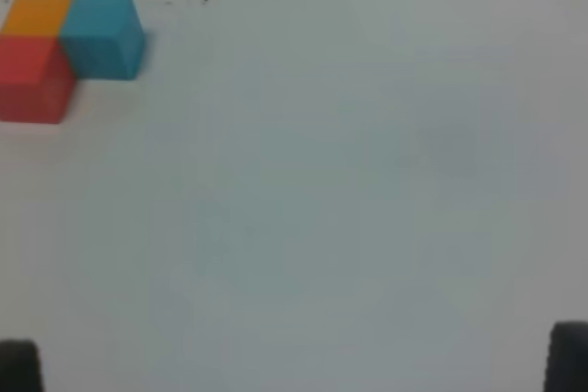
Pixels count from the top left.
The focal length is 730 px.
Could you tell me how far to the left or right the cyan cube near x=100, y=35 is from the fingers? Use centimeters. left 9.2
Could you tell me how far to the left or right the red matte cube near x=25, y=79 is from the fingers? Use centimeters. left 13.4
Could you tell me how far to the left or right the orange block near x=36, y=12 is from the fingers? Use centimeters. left 13.7
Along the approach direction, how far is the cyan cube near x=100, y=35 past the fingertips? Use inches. 14.2
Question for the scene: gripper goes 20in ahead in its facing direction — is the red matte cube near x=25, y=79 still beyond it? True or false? False
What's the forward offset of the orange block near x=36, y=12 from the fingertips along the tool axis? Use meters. 0.387
